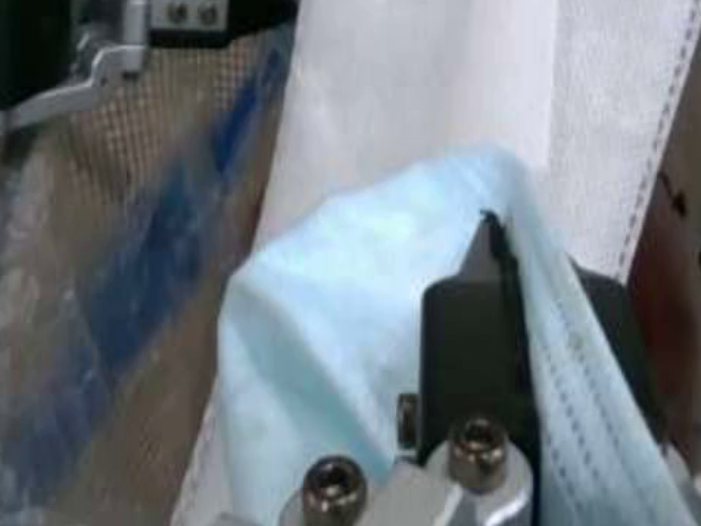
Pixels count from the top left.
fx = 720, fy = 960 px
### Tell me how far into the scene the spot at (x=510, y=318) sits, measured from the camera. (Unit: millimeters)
115mm.

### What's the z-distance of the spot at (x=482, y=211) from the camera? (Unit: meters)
0.138m.

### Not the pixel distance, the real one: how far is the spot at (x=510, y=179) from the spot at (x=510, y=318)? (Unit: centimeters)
2.8cm.

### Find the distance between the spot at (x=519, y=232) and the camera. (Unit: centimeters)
12.5cm.

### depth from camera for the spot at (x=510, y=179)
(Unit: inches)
5.3in.

